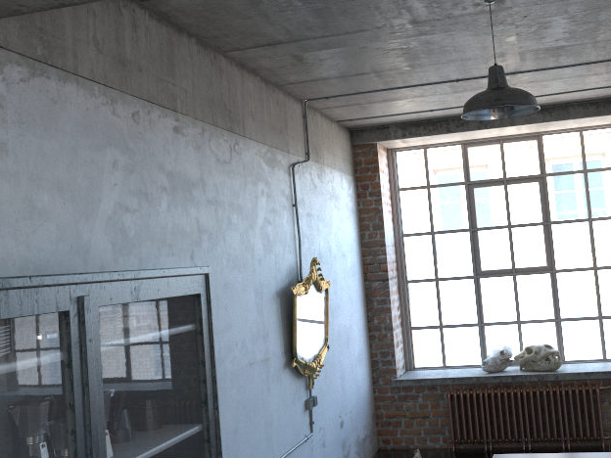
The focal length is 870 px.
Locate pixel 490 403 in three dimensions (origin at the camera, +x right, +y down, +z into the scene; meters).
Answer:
(2.15, 2.03, 10.22)

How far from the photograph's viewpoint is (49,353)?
2887 millimetres

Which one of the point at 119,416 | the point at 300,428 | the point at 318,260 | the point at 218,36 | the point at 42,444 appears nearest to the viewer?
the point at 42,444

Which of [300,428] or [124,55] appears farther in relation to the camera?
[300,428]

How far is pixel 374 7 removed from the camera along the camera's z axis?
5589mm

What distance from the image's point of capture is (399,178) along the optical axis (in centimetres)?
1134

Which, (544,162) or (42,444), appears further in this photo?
(544,162)

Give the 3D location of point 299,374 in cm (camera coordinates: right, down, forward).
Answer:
(-6, 127, 763)

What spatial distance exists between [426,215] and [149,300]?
7.94 m

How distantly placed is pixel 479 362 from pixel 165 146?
22.5ft

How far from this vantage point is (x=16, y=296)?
8.84ft

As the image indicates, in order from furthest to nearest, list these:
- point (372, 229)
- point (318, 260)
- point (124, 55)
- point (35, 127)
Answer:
point (372, 229), point (318, 260), point (124, 55), point (35, 127)

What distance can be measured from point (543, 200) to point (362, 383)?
128 inches

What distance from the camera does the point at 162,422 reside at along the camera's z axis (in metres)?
3.66

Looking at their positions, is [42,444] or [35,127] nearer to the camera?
[42,444]

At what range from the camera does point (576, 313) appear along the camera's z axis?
1073 centimetres

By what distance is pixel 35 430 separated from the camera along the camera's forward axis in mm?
2779

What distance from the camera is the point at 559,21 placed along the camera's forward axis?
6.29 m

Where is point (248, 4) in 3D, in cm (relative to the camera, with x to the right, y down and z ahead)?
(-35, -139, 532)

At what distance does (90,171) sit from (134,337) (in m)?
1.22

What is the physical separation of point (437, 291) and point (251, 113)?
5.01 m

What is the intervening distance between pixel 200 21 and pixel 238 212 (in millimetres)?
1522

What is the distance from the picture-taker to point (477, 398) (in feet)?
33.5
